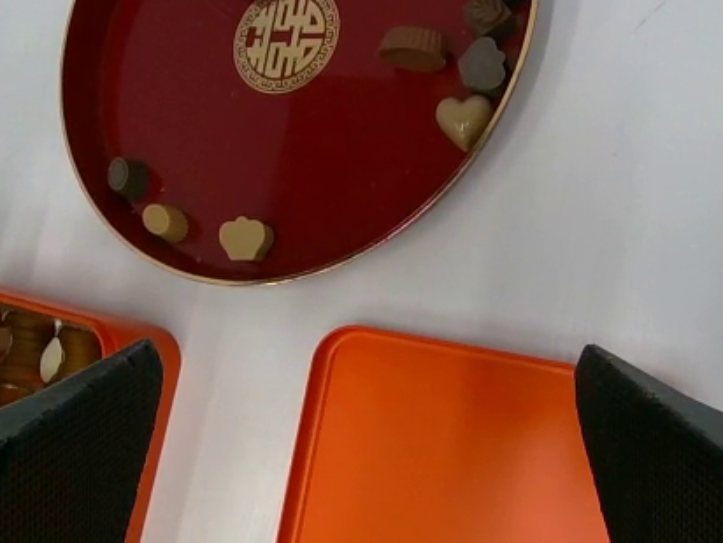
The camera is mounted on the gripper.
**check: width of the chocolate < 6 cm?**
yes

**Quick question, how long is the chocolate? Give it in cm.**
It's 3.5 cm long.

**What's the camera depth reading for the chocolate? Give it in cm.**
It's 34.7 cm away.

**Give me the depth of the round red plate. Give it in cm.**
37.7 cm, roughly.

